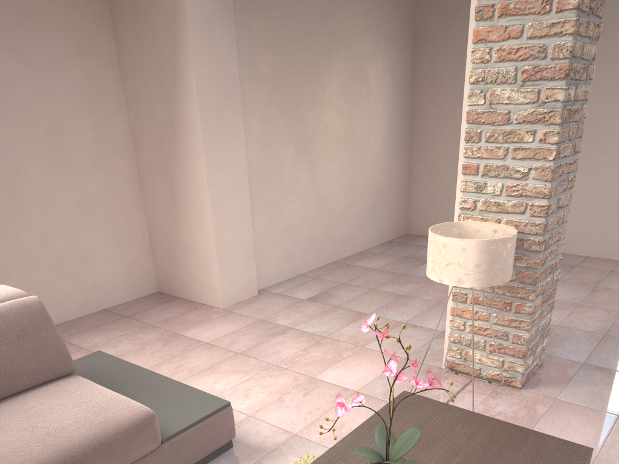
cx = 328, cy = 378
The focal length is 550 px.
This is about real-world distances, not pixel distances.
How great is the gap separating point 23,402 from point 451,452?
1566 mm

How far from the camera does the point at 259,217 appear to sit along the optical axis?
4.26m

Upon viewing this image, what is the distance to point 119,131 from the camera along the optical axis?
3.89 meters

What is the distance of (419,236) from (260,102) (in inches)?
102

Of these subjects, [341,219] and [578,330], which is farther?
[341,219]

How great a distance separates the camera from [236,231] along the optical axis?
13.1 ft

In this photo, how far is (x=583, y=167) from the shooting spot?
4.88m

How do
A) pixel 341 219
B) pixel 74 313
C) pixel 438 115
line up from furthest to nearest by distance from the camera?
pixel 438 115 → pixel 341 219 → pixel 74 313

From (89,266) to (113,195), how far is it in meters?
0.54

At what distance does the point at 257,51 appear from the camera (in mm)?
3838

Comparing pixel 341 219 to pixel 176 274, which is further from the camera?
pixel 341 219

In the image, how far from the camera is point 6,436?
1832mm

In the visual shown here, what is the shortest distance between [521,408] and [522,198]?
0.99m

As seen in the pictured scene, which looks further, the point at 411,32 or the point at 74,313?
the point at 411,32

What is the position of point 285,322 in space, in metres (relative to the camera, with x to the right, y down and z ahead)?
(-0.29, -0.38, 3.80)

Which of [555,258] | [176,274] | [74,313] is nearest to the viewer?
[555,258]

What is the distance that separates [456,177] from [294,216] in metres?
2.02

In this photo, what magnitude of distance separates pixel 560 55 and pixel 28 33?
119 inches

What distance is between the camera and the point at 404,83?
537cm

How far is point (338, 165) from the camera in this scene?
4882 millimetres

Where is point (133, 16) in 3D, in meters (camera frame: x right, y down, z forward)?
(-1.25, -2.32, 3.52)

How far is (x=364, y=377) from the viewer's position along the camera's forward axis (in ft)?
9.94

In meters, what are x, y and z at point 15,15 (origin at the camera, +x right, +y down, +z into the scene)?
(-1.83, -2.12, 3.21)
